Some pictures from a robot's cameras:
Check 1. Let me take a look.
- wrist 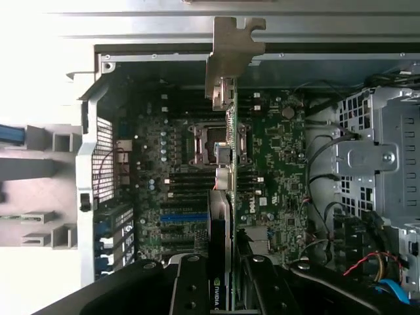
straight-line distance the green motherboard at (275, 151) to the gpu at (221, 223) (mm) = 319
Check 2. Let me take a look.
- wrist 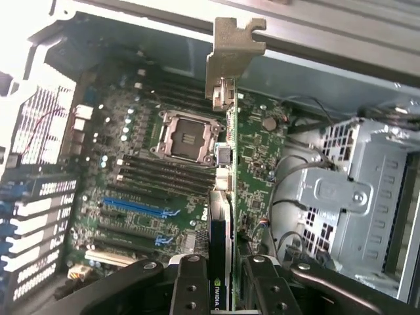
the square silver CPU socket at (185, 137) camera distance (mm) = 387
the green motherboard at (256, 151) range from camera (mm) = 393
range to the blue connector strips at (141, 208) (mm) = 378
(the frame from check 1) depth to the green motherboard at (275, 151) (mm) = 429
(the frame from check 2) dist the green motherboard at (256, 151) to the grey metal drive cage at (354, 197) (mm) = 146
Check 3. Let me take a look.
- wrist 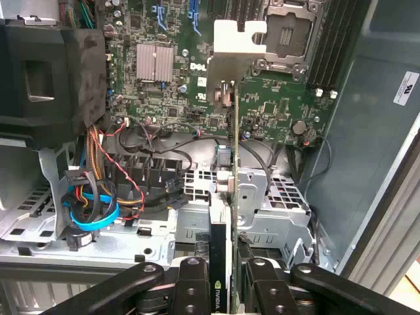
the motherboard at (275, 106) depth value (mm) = 375
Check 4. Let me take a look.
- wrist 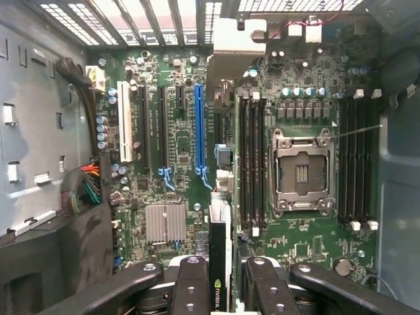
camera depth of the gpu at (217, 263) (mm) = 120
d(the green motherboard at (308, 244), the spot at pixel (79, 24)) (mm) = 328
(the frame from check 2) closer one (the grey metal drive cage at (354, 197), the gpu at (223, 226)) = gpu
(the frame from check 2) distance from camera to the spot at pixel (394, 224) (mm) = 317
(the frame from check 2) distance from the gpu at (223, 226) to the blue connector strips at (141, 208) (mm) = 275
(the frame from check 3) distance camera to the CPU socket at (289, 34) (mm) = 353
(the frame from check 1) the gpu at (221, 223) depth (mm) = 132
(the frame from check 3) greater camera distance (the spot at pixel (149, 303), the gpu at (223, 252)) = gpu at (223, 252)
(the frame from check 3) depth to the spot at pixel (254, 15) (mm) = 331
